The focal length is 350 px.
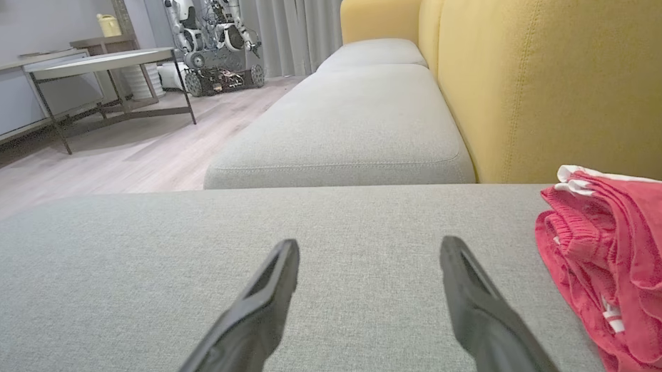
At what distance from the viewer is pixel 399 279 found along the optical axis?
0.298 m

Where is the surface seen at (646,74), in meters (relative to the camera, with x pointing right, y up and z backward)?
(0.456, 0.164, -0.473)

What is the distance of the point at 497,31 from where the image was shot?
0.598 m

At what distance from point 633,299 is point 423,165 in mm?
476

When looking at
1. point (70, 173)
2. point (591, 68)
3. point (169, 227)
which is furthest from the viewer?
point (70, 173)

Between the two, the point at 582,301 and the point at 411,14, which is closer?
the point at 582,301

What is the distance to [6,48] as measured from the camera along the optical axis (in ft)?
8.045

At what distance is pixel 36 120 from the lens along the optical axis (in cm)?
229.3

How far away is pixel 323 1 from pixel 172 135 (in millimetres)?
2214

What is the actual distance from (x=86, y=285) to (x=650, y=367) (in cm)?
47.0

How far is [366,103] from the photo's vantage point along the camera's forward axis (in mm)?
944

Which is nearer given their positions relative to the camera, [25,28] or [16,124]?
[16,124]

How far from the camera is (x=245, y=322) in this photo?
76 mm

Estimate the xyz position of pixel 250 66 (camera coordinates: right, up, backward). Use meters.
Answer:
(-0.757, 1.122, -3.529)

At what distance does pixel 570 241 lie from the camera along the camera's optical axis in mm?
250

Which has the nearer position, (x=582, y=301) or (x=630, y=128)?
(x=582, y=301)

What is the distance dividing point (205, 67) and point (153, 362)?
3.506m

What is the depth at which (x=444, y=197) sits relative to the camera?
0.437 m

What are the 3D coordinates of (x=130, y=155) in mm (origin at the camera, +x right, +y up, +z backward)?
(-1077, 162, -2016)

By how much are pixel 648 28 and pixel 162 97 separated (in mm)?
3691

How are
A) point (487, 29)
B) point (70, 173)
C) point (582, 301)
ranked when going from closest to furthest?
point (582, 301) < point (487, 29) < point (70, 173)

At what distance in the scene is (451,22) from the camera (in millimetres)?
1172

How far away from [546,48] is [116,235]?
2.070 ft
